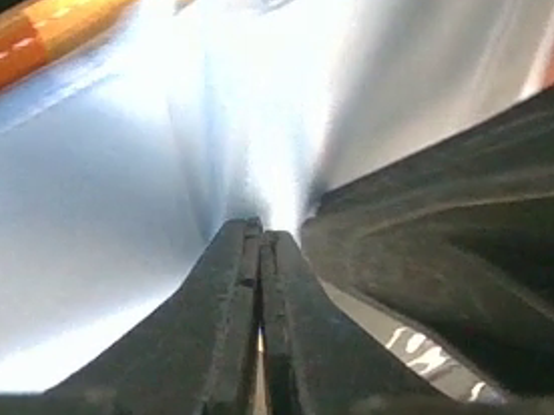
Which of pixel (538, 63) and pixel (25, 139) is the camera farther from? pixel (538, 63)
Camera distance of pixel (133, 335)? 0.10 m
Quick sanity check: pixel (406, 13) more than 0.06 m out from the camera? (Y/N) Y
